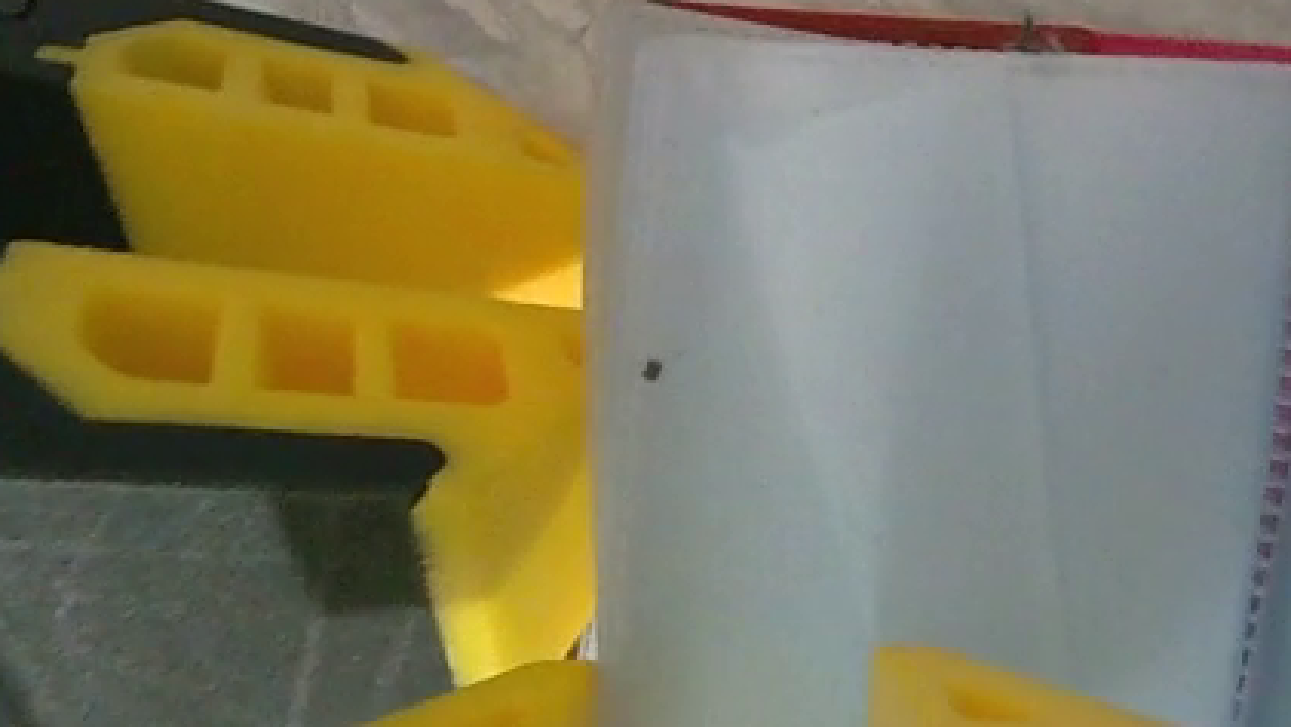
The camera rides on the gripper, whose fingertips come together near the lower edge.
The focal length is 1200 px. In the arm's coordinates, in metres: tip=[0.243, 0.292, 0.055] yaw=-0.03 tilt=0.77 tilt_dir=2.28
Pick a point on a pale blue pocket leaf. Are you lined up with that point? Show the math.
Pale blue pocket leaf: at (798, 409)
Where the gripper would land, going straight down: (859, 656)
Error right in the image ~ -0.005 m
Error up in the image ~ 0.022 m
Image right, in the arm's axes = (cos(yaw), sin(yaw)) = (cos(-0.03), sin(-0.03)) = (1.000, -0.030)
Image up, in the arm's axes = (-sin(yaw), cos(yaw)) = (0.030, 1.000)
Move = error right * image right + error up * image up = -0.005 * (1.000, -0.030) + 0.022 * (0.030, 1.000) = (-0.004, 0.022) m
Goal = tip + move = (0.243, 0.292) + (-0.004, 0.022) = (0.239, 0.314) m
Distance to move = sqrt((-0.004)**2 + 0.022**2) = 0.022 m
Lined up (within 0.02 m)? 0.022 >= 0.02, so no
